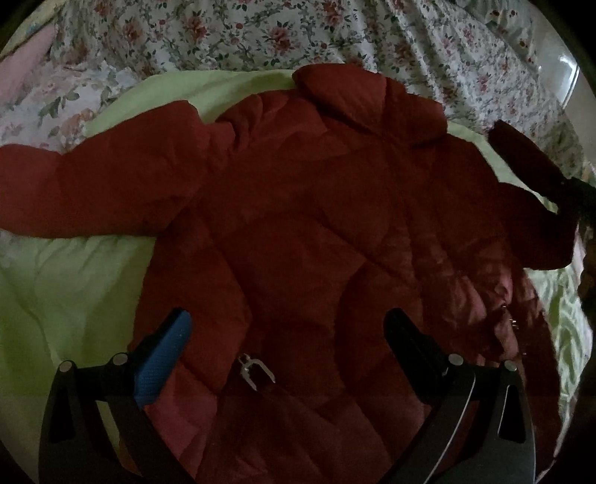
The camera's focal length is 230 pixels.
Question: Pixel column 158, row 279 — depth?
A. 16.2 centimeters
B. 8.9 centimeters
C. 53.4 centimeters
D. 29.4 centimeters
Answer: A

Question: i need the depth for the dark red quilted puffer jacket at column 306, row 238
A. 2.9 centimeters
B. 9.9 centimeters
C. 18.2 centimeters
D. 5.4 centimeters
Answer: C

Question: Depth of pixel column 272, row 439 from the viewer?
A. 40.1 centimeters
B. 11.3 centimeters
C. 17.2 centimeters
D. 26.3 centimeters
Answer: B

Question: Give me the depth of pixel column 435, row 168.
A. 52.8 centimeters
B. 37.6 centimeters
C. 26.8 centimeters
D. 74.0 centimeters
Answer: C

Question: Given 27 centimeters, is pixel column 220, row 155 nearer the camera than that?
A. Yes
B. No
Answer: A

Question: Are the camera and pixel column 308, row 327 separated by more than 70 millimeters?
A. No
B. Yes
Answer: B

